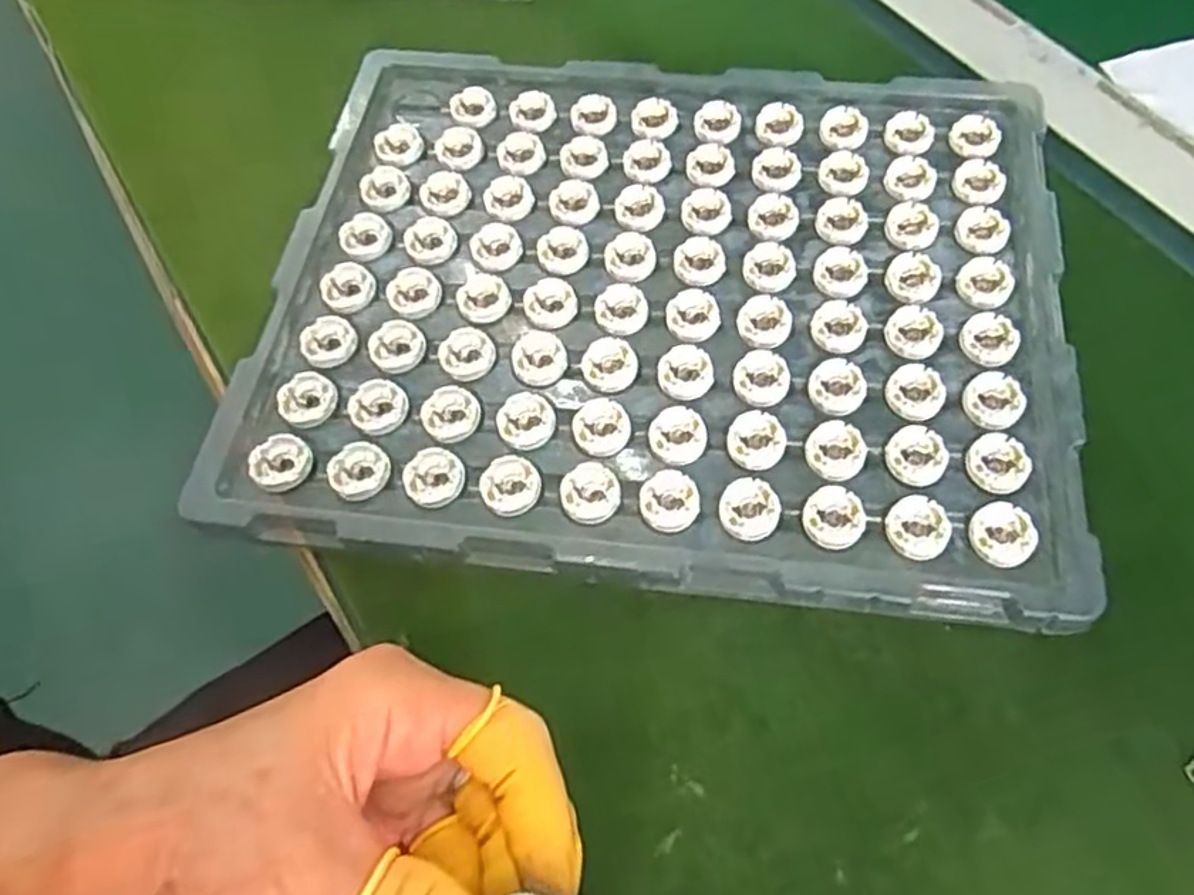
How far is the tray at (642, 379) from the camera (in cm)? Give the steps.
Endpoints: (185, 479), (1106, 580)
Actual size ≈ 41.2 cm
Size in the image = √((1106 - 185)² + (580 - 479)²) = 927 px
Focal length ≈ 820 px
Depth = focal length × actual size / size in the image = 820 × 41.2 / 927 = 36.4 cm
